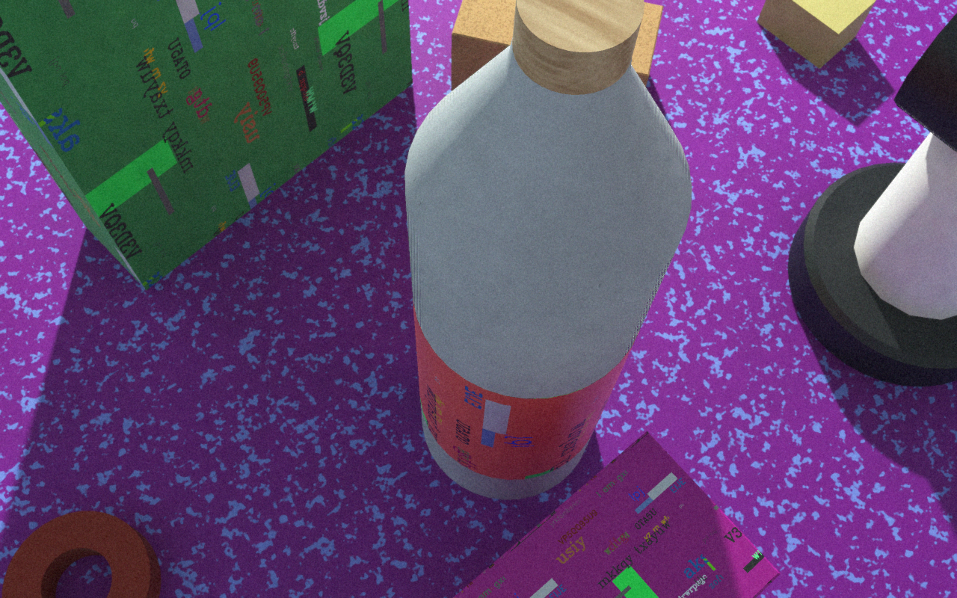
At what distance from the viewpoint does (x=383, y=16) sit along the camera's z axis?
524 millimetres

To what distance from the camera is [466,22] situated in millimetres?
551

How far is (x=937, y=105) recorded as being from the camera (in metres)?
0.387

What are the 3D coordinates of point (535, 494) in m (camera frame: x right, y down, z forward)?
(0.029, 0.098, 0.492)

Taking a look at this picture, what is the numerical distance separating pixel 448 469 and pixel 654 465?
0.172 meters

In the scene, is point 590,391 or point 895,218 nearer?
point 590,391

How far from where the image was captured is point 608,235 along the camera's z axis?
27.0 centimetres

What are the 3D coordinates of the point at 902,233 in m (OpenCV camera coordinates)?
(0.202, -0.031, 0.469)

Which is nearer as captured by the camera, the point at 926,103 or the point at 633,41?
the point at 633,41

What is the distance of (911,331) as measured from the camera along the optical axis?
500mm

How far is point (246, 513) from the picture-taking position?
486 mm

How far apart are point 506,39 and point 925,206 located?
23.6cm

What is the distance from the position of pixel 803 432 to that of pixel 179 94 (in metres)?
0.352

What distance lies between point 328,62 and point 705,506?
1.020 feet

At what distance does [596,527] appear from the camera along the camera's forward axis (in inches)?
12.70

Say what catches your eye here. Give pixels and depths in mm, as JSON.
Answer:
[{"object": "bottle", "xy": [538, 243], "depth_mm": 269}]

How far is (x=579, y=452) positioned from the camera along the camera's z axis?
46.5 centimetres
